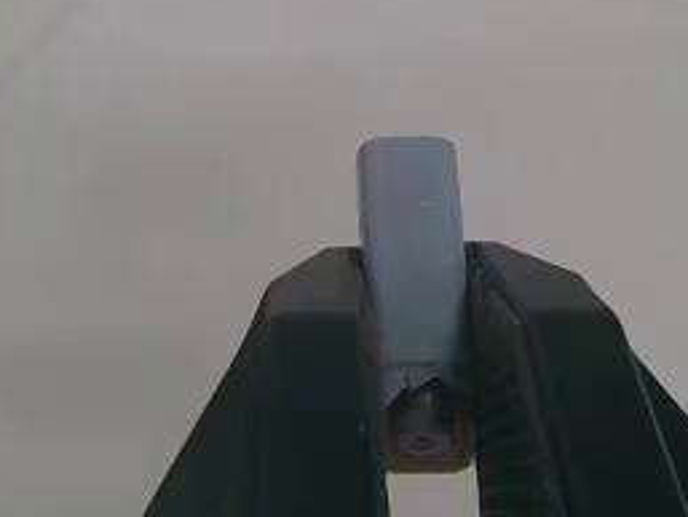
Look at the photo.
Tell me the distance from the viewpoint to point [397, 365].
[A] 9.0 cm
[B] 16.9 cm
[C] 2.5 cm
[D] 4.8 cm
A
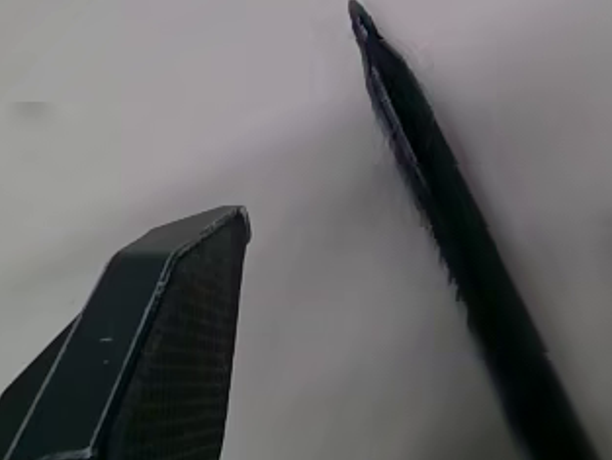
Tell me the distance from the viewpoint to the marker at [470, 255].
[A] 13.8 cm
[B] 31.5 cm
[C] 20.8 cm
A
